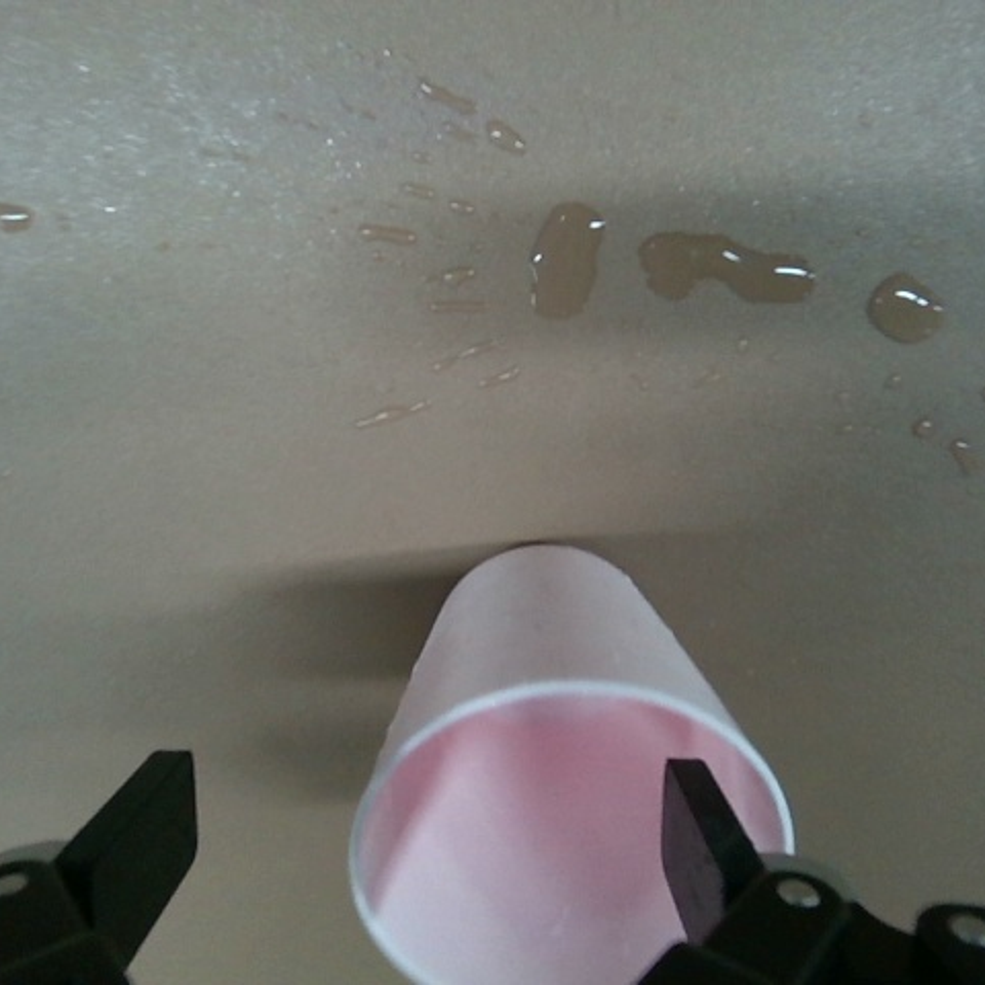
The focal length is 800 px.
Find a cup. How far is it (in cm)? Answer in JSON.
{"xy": [507, 819], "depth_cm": 19.0}
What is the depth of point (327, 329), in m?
0.191
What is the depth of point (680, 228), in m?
0.185
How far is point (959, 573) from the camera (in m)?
0.216
